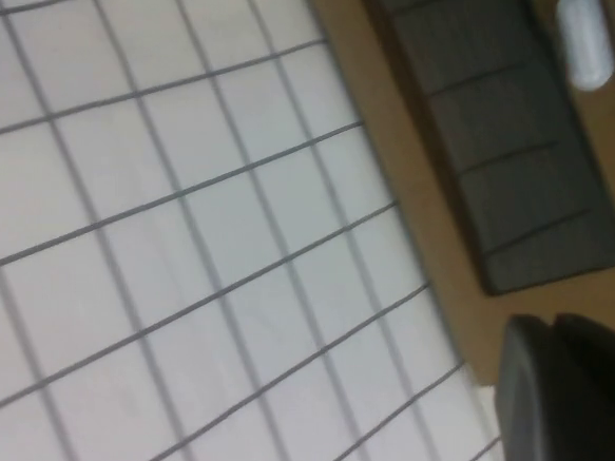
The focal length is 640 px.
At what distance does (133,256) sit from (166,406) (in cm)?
6.4

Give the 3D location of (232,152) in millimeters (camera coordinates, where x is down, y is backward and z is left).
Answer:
(-38, -309, 36)

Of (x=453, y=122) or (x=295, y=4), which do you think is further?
(x=295, y=4)

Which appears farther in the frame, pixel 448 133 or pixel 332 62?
pixel 332 62

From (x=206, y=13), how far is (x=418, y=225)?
0.154 m

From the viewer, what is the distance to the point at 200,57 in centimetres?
31.4

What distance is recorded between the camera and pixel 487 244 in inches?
12.52

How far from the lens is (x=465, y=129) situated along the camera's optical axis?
1.011 feet

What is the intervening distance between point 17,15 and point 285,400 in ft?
0.668

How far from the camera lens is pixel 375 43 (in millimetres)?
328

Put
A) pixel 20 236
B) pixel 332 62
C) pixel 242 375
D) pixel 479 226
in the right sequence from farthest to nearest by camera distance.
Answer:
pixel 332 62
pixel 479 226
pixel 242 375
pixel 20 236

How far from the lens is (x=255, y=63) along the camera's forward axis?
0.329m

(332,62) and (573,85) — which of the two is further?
(332,62)

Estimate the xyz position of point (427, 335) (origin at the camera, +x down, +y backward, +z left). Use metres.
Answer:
(0.058, -0.349, -0.066)

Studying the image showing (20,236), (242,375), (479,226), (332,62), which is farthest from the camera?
(332,62)

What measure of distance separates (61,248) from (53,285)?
0.051 ft

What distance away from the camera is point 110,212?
0.887 feet

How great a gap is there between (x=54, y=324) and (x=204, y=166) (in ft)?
0.322

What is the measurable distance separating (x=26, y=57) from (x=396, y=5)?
170 mm

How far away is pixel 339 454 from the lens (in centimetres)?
30.2

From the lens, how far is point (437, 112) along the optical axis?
31.6cm

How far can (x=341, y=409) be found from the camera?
308mm

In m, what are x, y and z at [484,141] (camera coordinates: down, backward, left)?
(-0.042, -0.303, -0.083)
